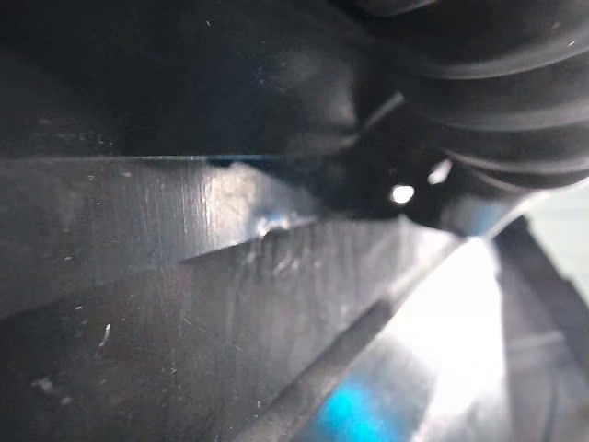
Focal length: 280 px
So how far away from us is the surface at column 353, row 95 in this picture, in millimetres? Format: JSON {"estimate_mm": 94}
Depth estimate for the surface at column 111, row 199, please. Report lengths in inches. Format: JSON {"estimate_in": 2.4}
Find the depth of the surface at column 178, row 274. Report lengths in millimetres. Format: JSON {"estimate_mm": 73}
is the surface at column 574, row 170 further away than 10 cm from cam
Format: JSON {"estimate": false}
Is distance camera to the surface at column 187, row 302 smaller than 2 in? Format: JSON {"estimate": false}
